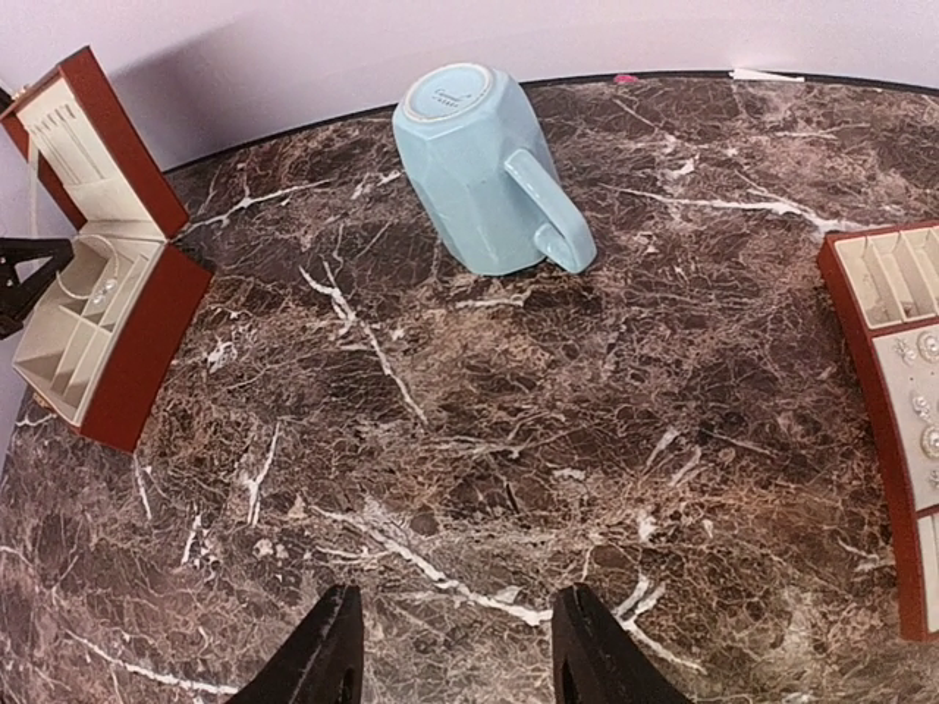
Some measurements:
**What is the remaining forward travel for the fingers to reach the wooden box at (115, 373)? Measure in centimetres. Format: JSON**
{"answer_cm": 23.3}

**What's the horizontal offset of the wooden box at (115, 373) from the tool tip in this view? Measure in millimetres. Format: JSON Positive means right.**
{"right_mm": -271}

